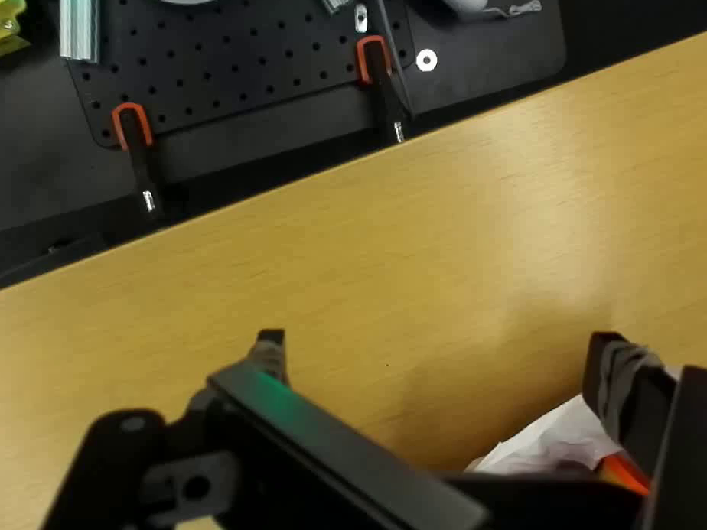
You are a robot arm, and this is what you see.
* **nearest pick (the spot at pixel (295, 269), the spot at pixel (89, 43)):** the spot at pixel (295, 269)
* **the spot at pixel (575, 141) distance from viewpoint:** 16.7 inches
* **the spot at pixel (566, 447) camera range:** 17.5 inches
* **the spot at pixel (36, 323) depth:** 15.6 inches
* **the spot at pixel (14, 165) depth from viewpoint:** 20.1 inches
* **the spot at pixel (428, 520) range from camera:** 2.9 inches
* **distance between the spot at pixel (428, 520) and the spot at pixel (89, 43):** 20.4 inches
